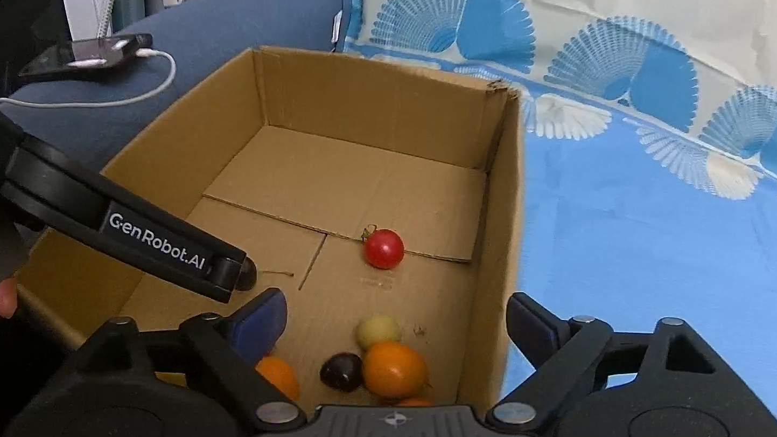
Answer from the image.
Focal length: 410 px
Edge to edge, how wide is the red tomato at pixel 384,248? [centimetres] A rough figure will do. approximately 3 centimetres
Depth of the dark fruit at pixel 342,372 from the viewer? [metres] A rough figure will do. approximately 0.23 metres
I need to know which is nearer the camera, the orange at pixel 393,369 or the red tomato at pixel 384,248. the orange
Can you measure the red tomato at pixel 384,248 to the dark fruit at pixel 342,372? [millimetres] approximately 109 millimetres
